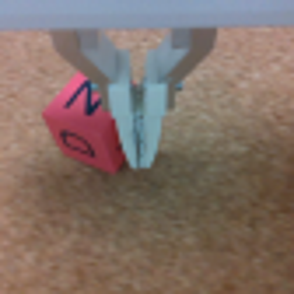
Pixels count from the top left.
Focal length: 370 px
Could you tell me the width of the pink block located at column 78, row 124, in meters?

The pink block located at column 78, row 124: about 0.046 m.

